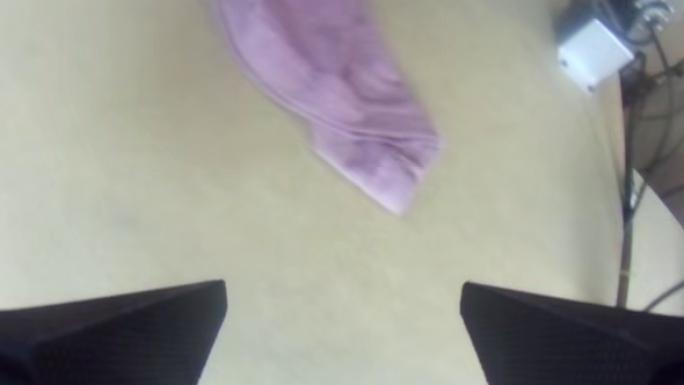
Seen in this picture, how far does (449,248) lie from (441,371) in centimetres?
6.8

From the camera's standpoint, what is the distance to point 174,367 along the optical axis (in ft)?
0.259

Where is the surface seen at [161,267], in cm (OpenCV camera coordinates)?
(-7.9, 3.3, 16.1)

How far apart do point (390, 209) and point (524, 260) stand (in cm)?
9.9

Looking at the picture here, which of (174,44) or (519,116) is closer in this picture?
(174,44)

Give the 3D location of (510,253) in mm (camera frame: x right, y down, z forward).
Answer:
(104, 38, 230)

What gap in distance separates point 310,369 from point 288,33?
183 mm

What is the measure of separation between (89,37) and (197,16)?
0.064 m

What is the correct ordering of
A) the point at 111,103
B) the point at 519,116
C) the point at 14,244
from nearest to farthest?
the point at 14,244
the point at 111,103
the point at 519,116

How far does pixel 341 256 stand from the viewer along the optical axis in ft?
0.631

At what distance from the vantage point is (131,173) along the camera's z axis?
16.8cm

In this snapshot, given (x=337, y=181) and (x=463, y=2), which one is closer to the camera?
(x=337, y=181)

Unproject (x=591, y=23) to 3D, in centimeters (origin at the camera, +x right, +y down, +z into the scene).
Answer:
(22.5, -15.2, 28.6)

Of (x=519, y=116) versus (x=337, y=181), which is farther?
(x=519, y=116)

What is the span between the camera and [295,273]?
0.182 meters

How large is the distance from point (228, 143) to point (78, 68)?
95 millimetres

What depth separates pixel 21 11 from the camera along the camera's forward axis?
0.541 ft

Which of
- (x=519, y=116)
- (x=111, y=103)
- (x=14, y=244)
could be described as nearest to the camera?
(x=14, y=244)

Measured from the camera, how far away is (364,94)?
227 mm

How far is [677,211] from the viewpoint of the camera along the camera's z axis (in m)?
0.599

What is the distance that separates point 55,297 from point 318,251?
12.7cm

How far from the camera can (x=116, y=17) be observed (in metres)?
0.187

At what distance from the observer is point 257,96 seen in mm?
203
